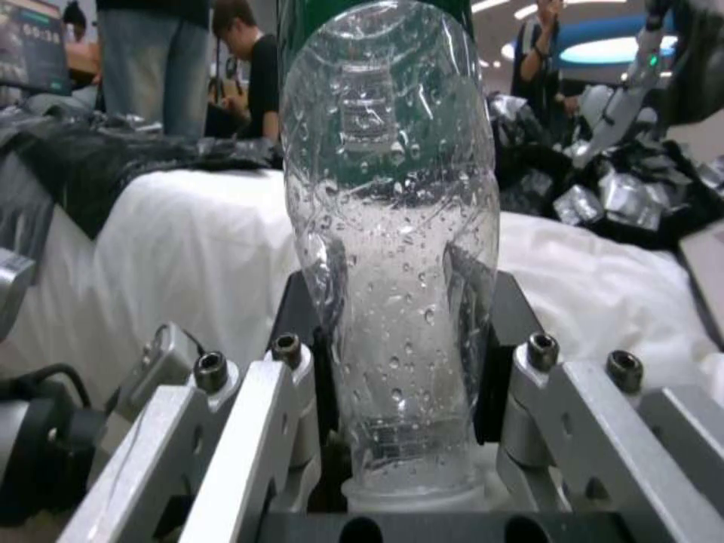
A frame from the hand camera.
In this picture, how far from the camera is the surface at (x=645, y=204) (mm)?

597 mm from the camera.

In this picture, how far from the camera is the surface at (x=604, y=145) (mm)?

700 mm from the camera.

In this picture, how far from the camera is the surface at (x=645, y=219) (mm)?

591 mm from the camera.

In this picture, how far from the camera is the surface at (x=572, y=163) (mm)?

704 mm from the camera.

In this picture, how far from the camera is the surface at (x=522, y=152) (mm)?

759 mm from the camera.

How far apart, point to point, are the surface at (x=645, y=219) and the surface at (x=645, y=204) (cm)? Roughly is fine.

It comes to 2 cm.

